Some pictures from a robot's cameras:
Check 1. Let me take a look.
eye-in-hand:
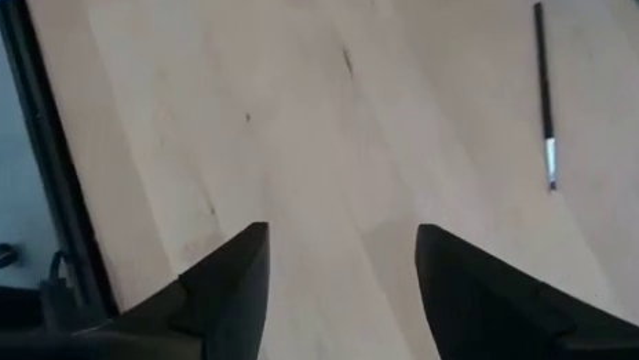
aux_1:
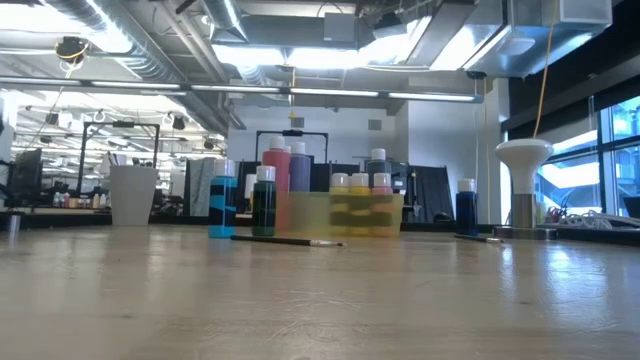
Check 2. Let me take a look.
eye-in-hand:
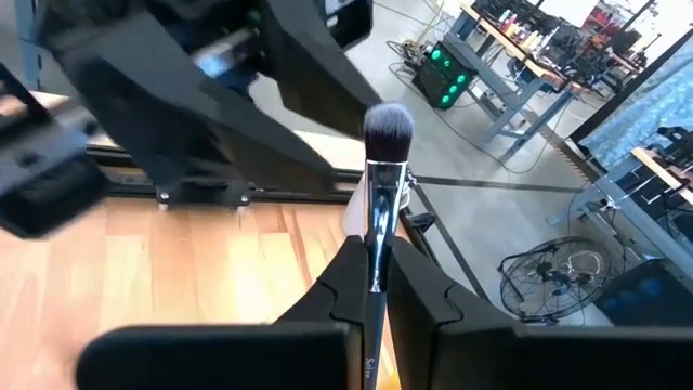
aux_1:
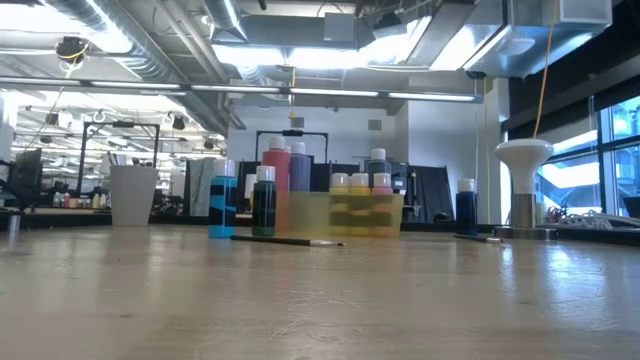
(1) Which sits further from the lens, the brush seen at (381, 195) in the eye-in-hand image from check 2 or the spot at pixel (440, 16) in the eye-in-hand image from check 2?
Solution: the spot at pixel (440, 16) in the eye-in-hand image from check 2
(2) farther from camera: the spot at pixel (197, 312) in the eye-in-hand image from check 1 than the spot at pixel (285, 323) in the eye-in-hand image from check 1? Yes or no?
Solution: no
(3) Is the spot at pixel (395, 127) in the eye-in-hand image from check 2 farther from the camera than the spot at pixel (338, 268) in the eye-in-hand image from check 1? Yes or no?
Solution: no
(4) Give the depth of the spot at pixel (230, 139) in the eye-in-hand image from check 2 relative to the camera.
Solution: approximately 4.1 inches
